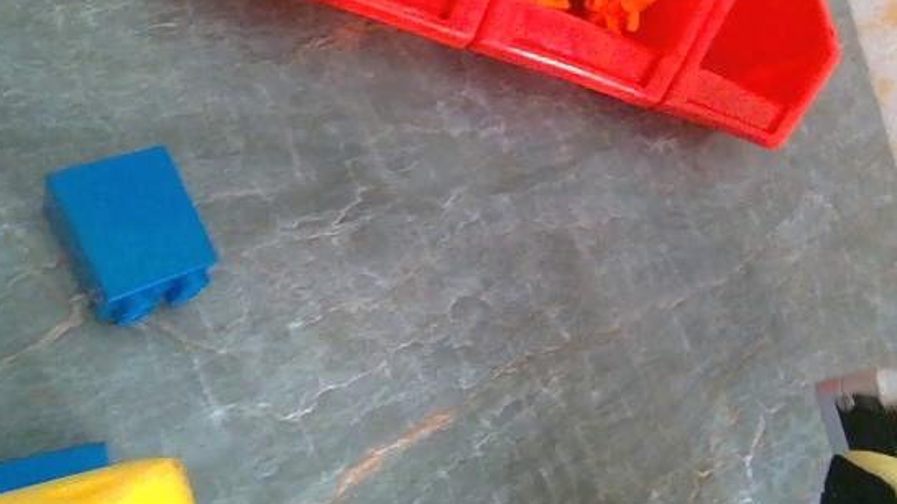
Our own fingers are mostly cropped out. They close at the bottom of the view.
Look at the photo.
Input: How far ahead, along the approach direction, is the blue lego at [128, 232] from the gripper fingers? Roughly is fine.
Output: 9 cm
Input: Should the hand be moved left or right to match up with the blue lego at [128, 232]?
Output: left
